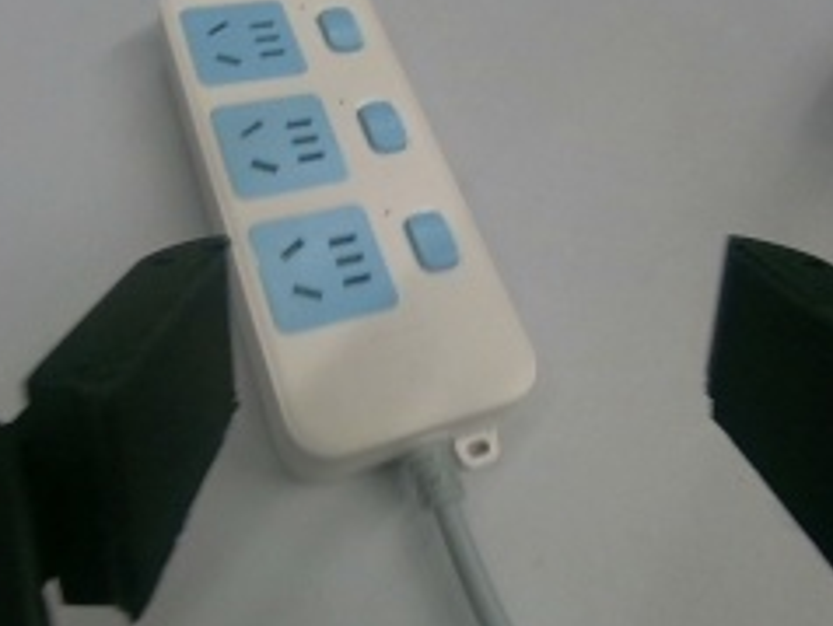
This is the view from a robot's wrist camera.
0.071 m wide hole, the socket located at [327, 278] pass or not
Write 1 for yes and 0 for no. 1
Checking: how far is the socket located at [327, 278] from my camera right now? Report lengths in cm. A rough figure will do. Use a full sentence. From where the picture was taken, the socket located at [327, 278] is about 21 cm away.
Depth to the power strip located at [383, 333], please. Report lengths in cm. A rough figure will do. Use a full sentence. The camera sees the power strip located at [383, 333] at a depth of 20 cm.
